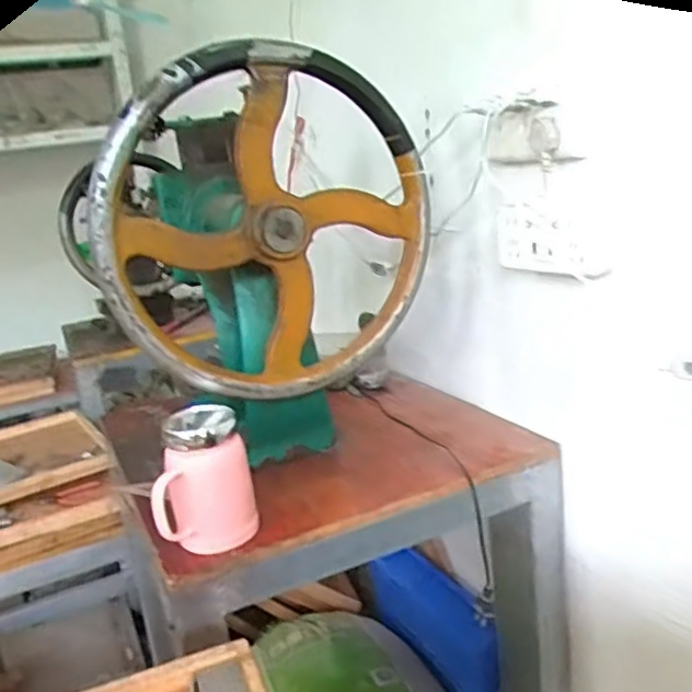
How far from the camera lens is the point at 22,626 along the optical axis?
1.69 m

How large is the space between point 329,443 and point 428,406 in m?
0.20

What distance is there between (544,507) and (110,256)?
2.021ft

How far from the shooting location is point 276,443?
91.0 centimetres

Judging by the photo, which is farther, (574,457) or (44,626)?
(44,626)

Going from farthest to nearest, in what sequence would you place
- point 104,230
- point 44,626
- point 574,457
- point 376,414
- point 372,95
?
point 44,626, point 376,414, point 574,457, point 372,95, point 104,230

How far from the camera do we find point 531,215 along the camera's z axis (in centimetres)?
77.9

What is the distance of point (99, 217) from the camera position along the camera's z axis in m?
0.71

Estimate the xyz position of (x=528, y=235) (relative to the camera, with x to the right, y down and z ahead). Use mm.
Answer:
(208, -125, 791)

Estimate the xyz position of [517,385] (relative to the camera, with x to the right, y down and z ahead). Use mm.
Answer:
(245, 57, 994)

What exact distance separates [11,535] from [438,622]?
2.523 feet

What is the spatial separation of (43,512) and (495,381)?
86.8 centimetres

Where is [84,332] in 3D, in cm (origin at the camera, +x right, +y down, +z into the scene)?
(-76.2, -4.0, 202.6)

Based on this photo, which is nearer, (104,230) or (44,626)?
(104,230)

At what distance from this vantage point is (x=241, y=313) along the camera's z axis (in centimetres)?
86.5

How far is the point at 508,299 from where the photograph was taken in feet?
3.06

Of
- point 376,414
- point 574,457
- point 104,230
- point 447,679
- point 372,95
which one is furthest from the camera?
point 447,679

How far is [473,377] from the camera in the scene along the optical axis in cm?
106.9

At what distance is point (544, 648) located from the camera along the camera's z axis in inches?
37.96

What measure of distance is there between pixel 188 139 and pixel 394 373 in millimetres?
520

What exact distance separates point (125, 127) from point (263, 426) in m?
0.39

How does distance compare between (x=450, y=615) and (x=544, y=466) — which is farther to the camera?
(x=450, y=615)

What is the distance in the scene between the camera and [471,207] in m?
0.93
